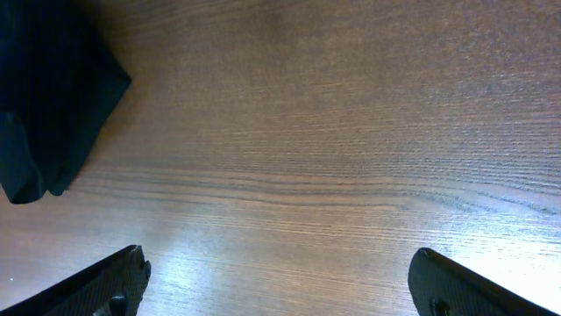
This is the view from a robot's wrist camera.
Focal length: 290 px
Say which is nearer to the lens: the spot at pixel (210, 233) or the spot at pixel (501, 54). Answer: The spot at pixel (501, 54)
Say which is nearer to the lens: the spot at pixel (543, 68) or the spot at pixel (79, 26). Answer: The spot at pixel (543, 68)
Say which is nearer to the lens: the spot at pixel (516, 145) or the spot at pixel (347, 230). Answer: The spot at pixel (516, 145)
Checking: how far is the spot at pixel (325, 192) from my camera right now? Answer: 251 mm
